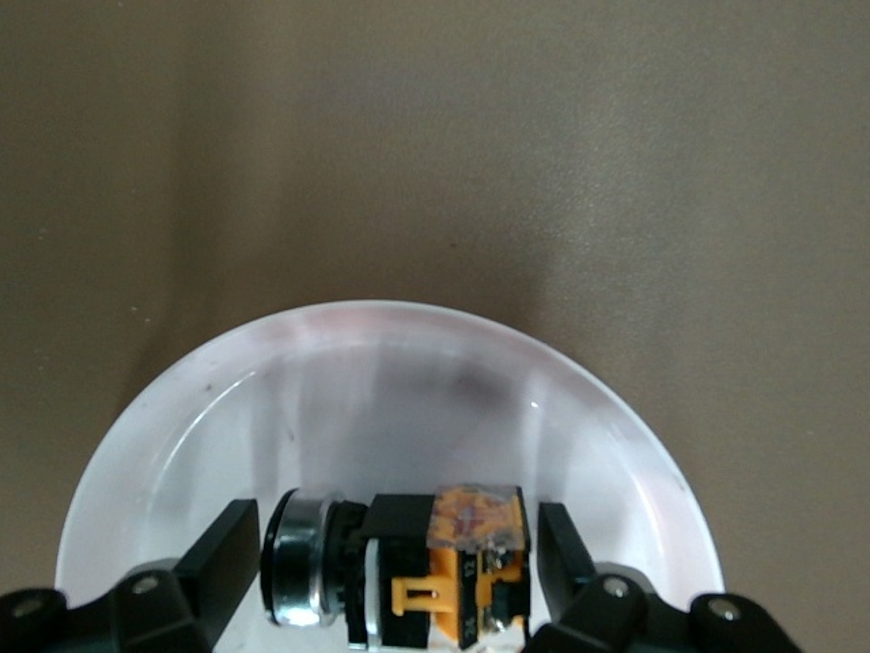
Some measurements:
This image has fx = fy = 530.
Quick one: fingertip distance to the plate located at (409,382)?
about 46 millimeters
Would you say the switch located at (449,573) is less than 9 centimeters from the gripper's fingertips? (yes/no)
yes
